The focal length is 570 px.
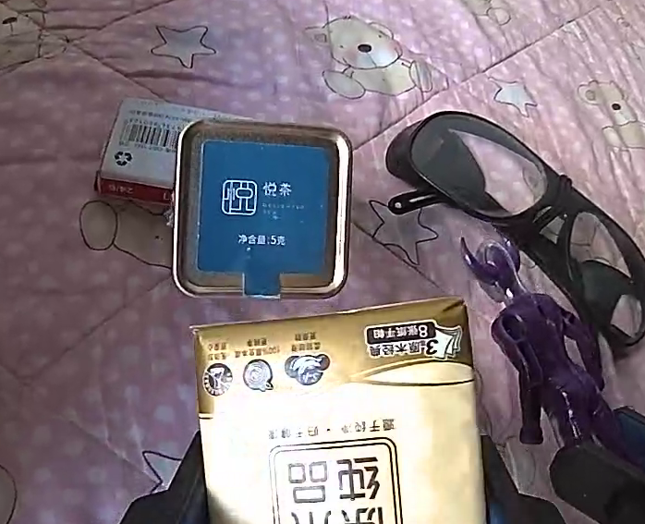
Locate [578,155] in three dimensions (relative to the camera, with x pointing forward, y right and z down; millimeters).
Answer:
(286, 140, -60)

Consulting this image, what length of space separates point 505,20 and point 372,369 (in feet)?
1.024

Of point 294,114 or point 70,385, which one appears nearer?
point 70,385

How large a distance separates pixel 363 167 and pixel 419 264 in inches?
1.89

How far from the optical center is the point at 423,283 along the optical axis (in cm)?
21.7

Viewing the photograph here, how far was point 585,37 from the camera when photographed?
1.180ft

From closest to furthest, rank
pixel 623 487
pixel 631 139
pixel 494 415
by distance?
pixel 623 487 → pixel 494 415 → pixel 631 139

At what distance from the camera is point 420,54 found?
28.6 centimetres

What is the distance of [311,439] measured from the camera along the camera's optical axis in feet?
0.319

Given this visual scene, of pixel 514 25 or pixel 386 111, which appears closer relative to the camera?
pixel 386 111

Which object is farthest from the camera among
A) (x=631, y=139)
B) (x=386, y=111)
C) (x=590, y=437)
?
(x=631, y=139)

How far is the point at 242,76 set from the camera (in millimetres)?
242

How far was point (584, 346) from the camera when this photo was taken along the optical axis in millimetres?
155

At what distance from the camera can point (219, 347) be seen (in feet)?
0.343

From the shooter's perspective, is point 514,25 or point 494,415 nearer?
point 494,415

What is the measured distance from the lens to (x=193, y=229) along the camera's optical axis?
0.479 ft

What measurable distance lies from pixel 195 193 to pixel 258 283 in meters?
0.029

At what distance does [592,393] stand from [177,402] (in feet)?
0.412

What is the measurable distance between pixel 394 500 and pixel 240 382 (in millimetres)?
35

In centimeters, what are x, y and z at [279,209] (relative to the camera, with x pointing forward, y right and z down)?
(15.1, -1.1, -1.4)

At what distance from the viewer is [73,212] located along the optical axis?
19.0cm

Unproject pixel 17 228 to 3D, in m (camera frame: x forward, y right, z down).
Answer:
(0.180, -0.108, -0.013)
